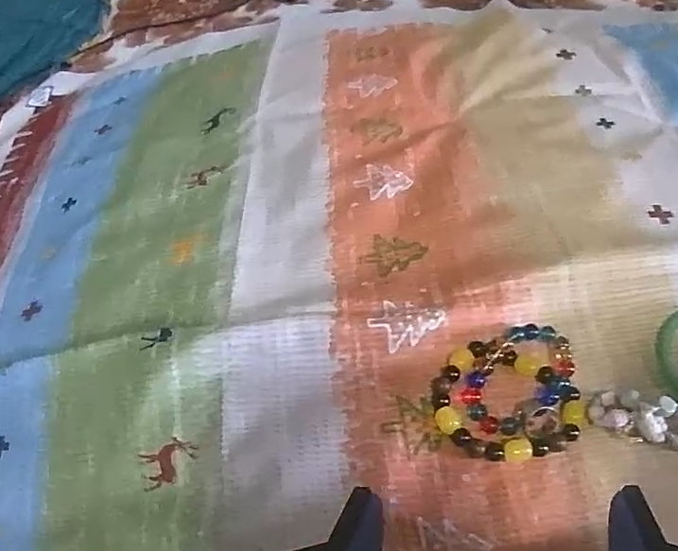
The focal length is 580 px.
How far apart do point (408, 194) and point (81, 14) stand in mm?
619

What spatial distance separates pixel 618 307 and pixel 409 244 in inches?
5.48

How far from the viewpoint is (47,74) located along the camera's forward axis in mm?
660

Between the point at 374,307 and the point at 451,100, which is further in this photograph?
the point at 451,100

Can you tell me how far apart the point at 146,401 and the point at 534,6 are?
0.600 meters

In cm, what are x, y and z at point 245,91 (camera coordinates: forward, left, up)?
(53.4, 9.5, 17.5)

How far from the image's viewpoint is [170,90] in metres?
0.569

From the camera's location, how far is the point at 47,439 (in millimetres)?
316

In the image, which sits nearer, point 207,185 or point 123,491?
point 123,491

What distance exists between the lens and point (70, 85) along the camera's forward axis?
0.639 metres

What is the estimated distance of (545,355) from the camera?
30.6cm

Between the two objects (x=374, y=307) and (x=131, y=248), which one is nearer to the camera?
(x=374, y=307)

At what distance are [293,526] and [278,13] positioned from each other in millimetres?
585

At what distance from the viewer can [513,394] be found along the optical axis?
295 mm

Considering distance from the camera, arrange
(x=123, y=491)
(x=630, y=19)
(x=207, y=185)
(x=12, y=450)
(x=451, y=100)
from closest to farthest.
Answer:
(x=123, y=491), (x=12, y=450), (x=207, y=185), (x=451, y=100), (x=630, y=19)

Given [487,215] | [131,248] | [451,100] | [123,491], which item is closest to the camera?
[123,491]

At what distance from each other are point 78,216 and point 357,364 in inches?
11.40

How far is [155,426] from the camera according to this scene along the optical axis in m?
0.307

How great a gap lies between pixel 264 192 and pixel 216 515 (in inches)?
9.40

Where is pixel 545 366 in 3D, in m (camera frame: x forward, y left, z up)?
(0.299, -0.112, -0.049)

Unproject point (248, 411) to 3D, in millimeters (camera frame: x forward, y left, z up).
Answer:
(306, 51, -71)

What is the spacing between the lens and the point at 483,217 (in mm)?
381

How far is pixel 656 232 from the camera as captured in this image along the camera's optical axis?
351mm
